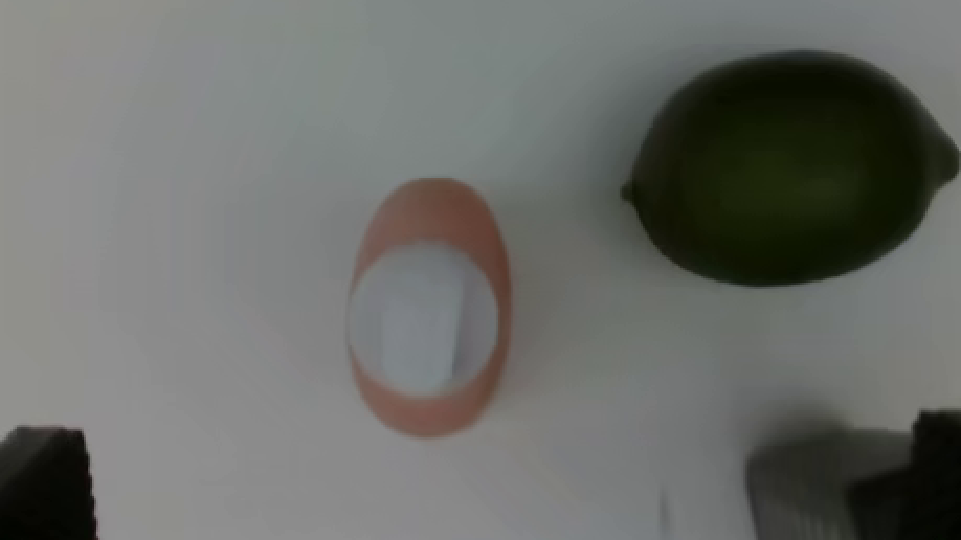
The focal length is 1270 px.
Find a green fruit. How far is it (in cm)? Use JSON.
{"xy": [790, 166], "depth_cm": 29.3}
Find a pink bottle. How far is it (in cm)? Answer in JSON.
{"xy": [430, 333], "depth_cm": 22.4}
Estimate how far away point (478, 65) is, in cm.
35.5
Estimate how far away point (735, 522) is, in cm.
32.5
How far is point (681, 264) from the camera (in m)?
0.319
